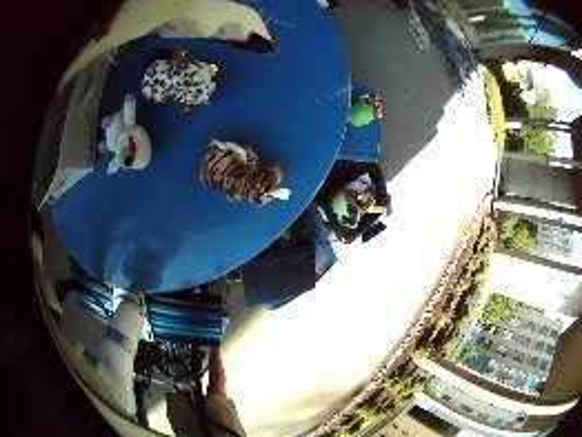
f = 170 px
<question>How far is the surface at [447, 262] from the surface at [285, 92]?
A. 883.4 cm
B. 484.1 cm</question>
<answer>B</answer>
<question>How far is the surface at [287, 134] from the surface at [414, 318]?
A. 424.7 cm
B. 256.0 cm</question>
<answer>A</answer>
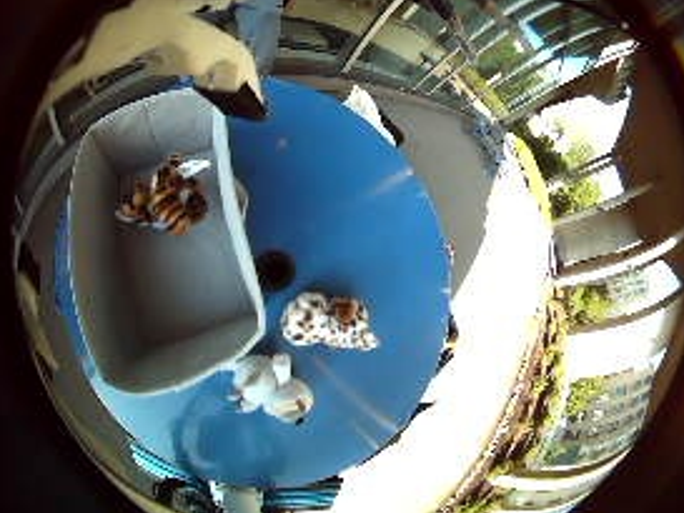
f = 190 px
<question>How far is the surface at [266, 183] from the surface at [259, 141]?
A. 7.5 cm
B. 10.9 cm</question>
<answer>B</answer>
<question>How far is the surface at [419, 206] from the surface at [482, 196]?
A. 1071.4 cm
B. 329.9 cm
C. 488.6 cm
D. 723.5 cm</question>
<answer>B</answer>
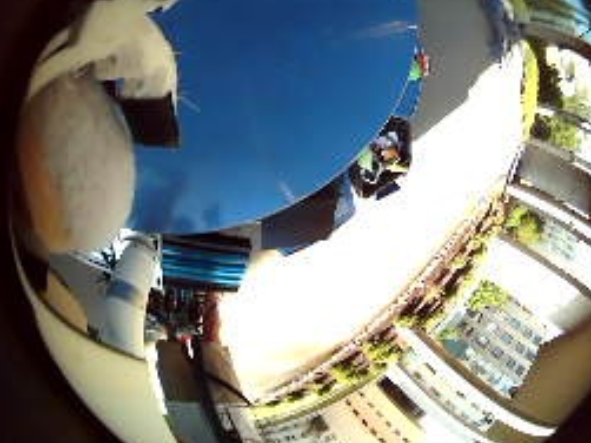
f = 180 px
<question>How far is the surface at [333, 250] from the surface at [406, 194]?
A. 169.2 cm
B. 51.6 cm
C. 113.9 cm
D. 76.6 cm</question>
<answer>C</answer>
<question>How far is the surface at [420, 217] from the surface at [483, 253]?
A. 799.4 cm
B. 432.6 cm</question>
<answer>B</answer>
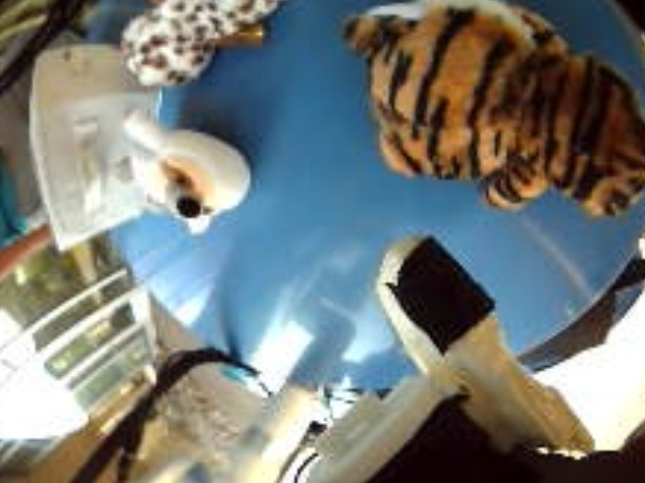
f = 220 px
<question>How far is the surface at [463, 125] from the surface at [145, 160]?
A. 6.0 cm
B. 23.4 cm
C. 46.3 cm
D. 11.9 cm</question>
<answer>B</answer>
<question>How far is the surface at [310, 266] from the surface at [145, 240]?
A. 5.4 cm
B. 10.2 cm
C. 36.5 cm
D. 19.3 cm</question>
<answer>C</answer>
